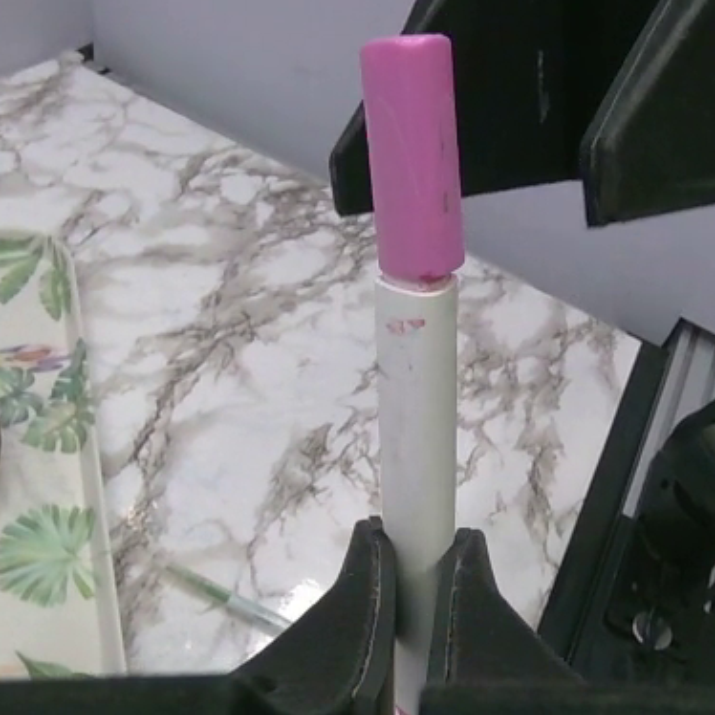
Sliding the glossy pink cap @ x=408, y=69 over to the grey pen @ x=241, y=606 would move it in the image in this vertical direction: down.
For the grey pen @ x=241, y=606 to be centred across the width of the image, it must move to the right.
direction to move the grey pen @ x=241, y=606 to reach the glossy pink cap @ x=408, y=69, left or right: right
